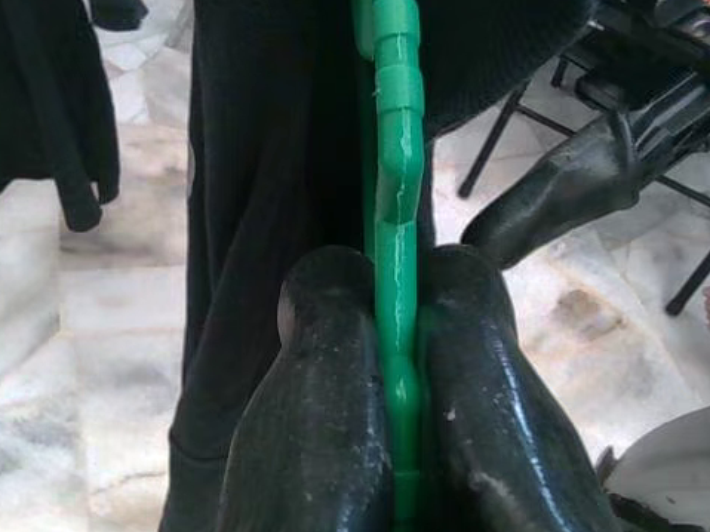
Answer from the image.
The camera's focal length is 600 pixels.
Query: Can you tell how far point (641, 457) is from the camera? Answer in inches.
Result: 16.9 in
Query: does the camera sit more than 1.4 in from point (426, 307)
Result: yes
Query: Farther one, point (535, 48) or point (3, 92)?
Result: point (3, 92)
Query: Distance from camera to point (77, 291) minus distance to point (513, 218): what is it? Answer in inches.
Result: 29.3 in
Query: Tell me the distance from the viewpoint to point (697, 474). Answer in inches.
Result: 15.0 in
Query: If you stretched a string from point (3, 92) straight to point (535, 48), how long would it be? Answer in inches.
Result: 29.2 in
